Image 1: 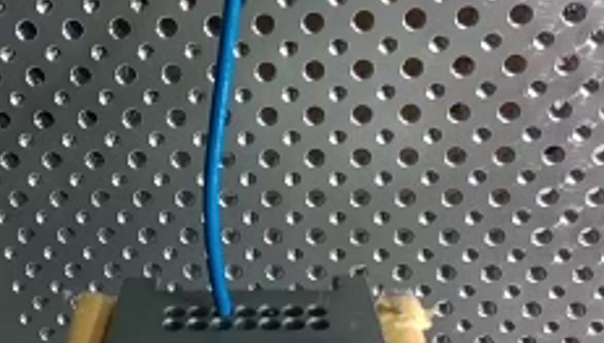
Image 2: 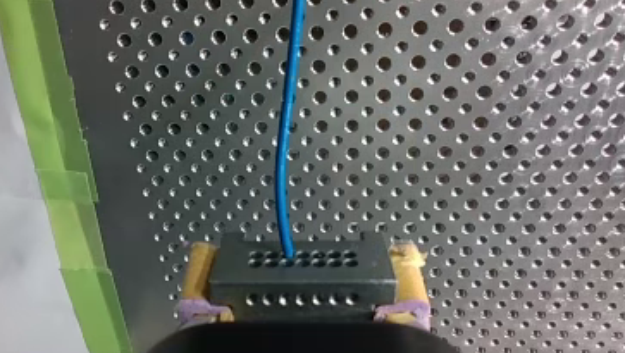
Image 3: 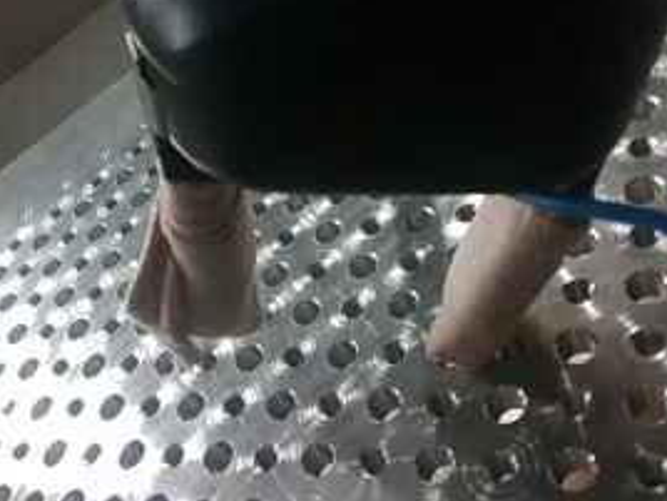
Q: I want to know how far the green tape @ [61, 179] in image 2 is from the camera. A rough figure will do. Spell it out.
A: fifteen inches
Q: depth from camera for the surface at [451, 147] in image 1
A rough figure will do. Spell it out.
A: thirteen inches
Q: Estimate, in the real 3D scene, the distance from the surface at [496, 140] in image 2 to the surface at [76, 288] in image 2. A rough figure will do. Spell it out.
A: fourteen inches
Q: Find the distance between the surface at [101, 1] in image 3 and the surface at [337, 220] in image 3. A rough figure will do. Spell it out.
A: ninety-two inches
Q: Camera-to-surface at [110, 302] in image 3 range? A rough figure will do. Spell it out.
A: ten inches
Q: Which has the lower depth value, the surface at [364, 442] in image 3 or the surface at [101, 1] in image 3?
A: the surface at [364, 442] in image 3
